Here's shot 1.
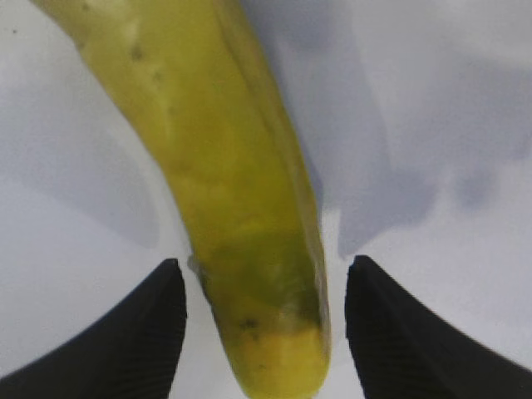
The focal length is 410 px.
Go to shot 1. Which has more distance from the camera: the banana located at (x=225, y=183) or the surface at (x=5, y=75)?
The surface at (x=5, y=75).
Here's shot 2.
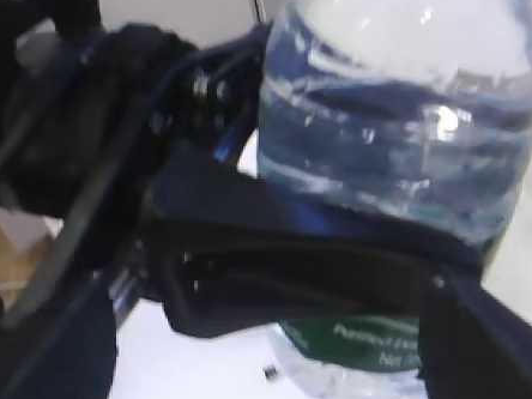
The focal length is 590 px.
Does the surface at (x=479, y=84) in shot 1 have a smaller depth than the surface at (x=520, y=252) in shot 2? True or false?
True.
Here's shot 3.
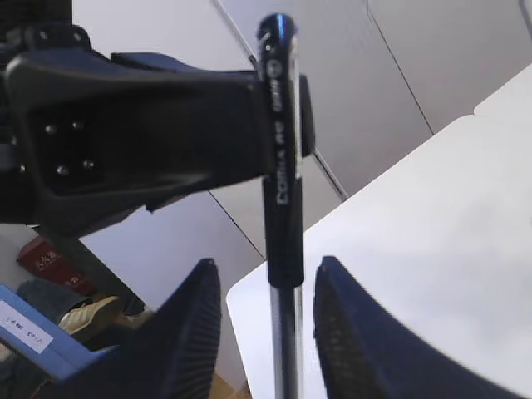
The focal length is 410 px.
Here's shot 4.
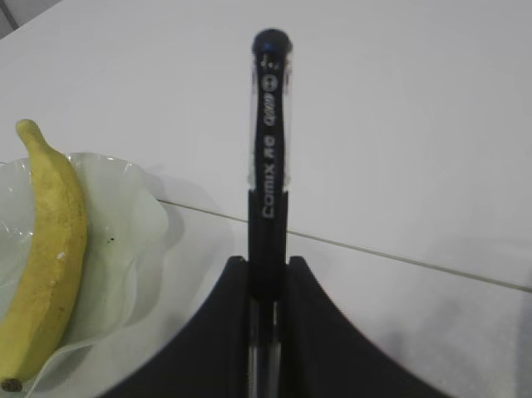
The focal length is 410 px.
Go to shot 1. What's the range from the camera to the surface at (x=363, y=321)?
Approximately 10.2 centimetres.
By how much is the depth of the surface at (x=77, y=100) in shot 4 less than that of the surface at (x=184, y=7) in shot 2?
75.7 centimetres.
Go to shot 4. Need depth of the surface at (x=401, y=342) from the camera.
Approximately 27.3 centimetres.
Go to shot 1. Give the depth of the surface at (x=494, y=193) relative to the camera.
Approximately 13.1 centimetres.
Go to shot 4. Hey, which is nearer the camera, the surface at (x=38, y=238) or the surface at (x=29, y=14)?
The surface at (x=38, y=238).
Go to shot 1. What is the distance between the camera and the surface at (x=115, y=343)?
Approximately 7.6 centimetres.
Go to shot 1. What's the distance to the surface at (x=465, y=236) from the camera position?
Approximately 13.6 centimetres.
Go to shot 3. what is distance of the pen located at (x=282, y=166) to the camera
Approximately 9.1 centimetres.
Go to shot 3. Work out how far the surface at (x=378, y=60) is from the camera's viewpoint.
Approximately 138.0 centimetres.
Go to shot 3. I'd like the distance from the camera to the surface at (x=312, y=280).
Approximately 70.5 centimetres.
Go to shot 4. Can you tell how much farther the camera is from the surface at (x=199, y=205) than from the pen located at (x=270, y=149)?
Approximately 29.3 centimetres.
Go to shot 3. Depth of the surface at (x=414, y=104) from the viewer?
Approximately 147.3 centimetres.
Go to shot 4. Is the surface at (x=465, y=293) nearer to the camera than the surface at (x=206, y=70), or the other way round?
The surface at (x=465, y=293).
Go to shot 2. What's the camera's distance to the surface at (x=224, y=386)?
Approximately 46.2 centimetres.
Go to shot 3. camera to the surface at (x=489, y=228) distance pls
Approximately 56.6 centimetres.
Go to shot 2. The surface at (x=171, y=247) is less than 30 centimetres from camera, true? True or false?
True.
